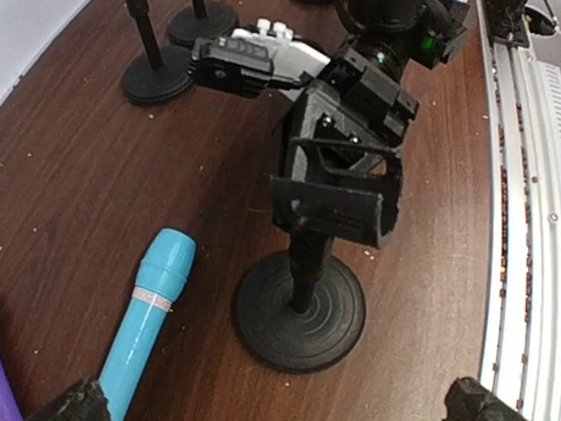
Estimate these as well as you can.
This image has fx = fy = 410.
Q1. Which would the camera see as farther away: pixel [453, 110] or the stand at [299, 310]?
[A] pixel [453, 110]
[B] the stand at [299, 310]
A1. [A] pixel [453, 110]

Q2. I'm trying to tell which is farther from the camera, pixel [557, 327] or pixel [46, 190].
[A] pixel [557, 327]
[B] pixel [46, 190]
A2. [B] pixel [46, 190]

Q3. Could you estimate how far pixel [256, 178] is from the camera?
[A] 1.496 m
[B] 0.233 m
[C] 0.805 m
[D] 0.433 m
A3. [D] 0.433 m

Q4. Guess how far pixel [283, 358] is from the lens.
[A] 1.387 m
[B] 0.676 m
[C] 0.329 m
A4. [C] 0.329 m

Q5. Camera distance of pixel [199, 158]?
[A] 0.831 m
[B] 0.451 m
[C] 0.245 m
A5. [B] 0.451 m

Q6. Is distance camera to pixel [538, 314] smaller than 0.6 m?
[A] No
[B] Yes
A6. [B] Yes

